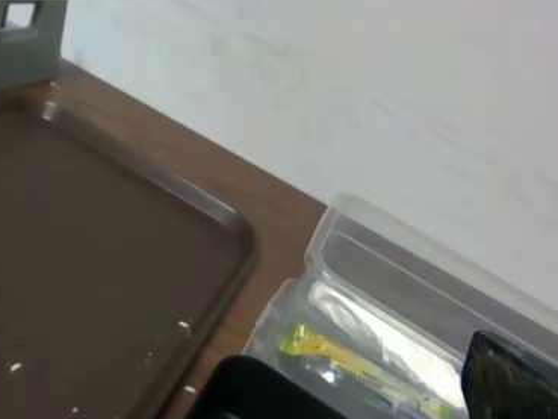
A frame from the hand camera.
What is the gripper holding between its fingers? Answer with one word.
Nothing

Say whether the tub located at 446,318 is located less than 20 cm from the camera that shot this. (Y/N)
N

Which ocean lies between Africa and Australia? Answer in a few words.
The Indian Ocean

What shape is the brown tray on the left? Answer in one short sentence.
It looks rectangular with a rounded corner.

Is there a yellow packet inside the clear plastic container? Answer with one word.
Yes

